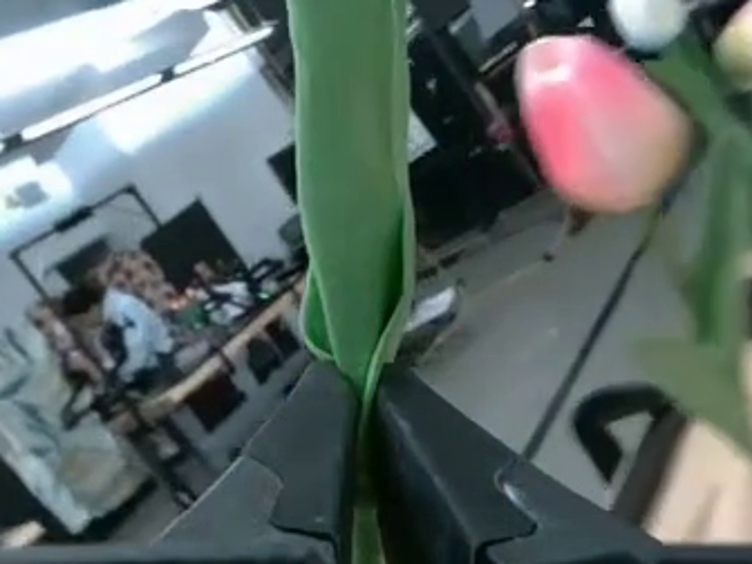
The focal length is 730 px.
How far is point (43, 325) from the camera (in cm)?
420.2
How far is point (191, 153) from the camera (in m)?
4.818
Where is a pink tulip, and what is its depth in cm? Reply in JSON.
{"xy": [607, 126], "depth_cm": 18.0}
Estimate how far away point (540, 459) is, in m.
2.582
